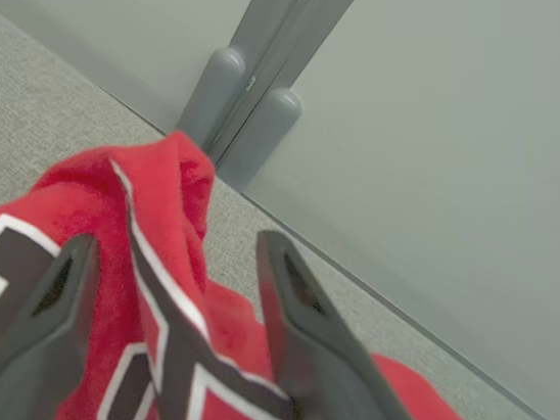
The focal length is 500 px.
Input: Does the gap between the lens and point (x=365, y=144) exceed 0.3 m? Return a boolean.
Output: true
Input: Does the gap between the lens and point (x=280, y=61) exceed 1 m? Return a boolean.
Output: false
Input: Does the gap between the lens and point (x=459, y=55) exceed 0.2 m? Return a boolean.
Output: true
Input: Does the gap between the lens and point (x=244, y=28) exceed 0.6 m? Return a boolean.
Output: false
